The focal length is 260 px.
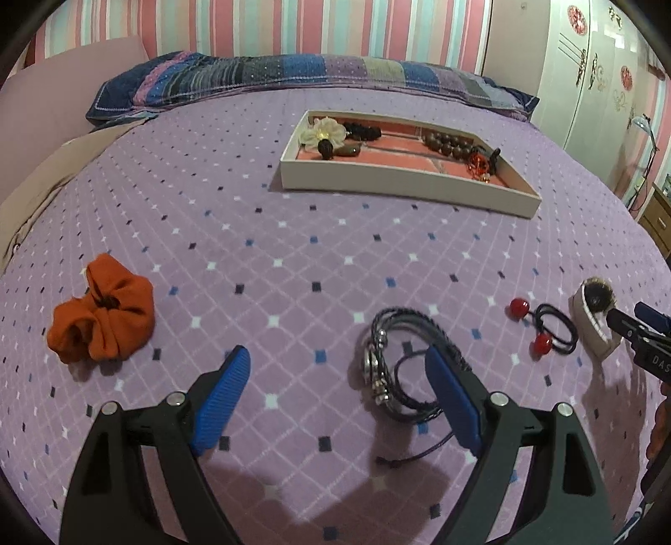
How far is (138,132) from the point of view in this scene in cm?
50.3

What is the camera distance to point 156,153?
365 millimetres

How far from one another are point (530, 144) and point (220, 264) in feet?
3.099

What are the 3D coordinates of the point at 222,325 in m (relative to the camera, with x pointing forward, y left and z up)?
(0.151, 0.072, -0.032)

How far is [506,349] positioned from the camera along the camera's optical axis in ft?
0.479

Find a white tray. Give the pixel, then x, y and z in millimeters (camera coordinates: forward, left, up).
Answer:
(402, 185), at (255, -71, 95)

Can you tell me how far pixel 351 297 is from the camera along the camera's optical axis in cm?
17.2

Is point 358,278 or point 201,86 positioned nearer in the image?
point 358,278

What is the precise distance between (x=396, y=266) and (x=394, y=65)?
1068mm

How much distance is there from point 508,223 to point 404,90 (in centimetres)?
89.2

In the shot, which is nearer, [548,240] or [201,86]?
[548,240]

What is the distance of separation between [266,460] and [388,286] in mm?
136

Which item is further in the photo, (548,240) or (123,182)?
(123,182)

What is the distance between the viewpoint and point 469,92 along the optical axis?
2.808 ft

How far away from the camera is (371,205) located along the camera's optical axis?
9.89 inches

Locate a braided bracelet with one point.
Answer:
(390, 369)

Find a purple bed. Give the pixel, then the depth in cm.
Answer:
[293,235], 21.3 cm

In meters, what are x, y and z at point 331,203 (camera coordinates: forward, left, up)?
(0.250, 0.004, 0.070)

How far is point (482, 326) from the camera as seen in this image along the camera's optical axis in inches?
6.26

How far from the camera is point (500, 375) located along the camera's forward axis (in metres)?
0.134
